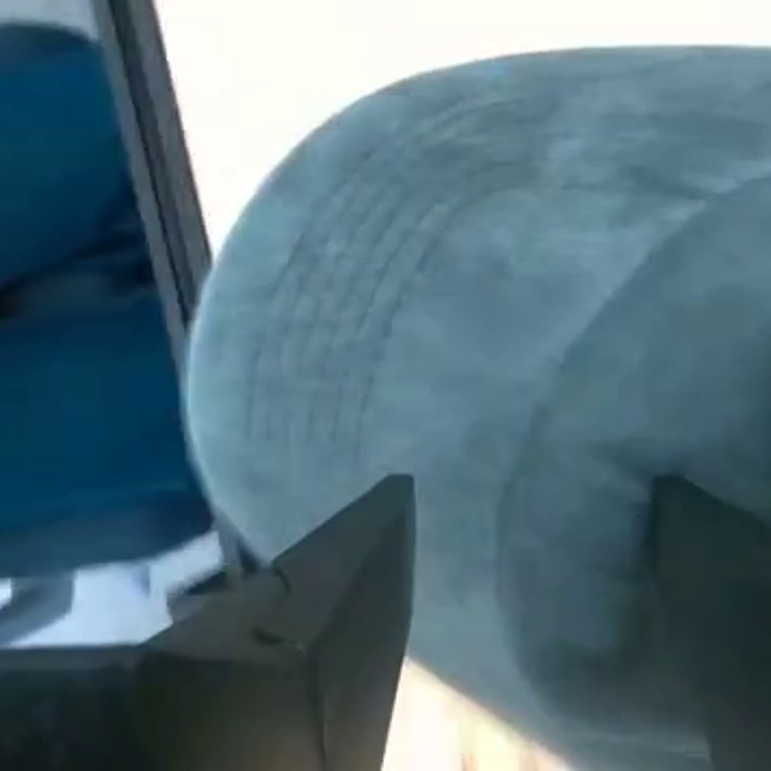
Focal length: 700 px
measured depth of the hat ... 95mm
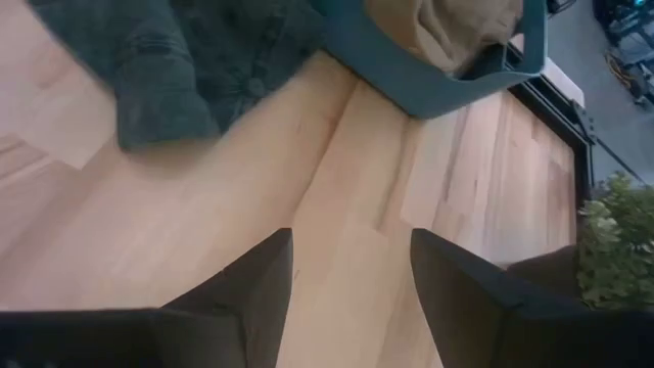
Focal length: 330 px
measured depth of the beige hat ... 300mm
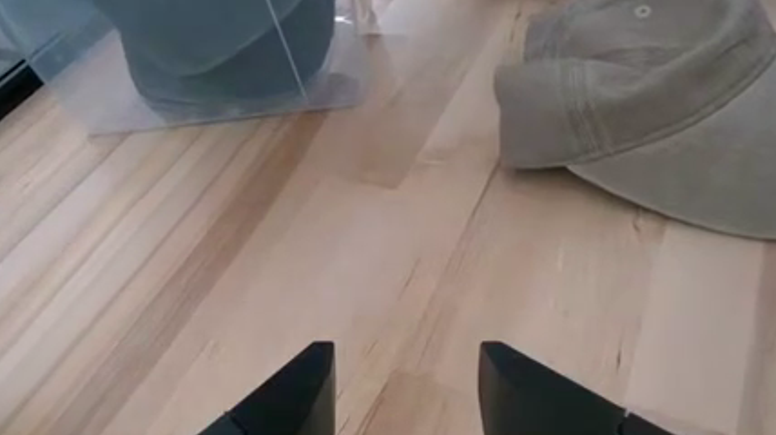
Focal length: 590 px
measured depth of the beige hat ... 285mm
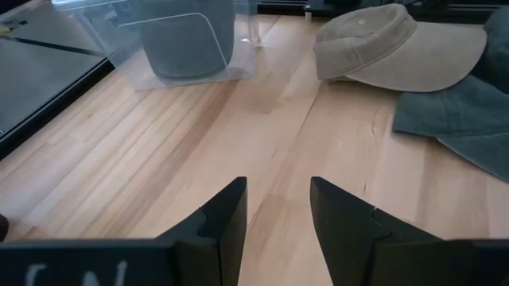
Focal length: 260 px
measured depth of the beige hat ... 306mm
